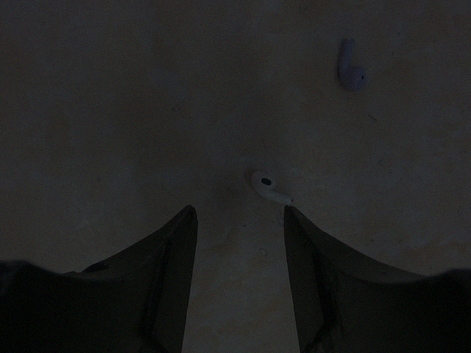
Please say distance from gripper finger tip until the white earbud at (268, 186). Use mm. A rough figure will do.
About 45 mm.

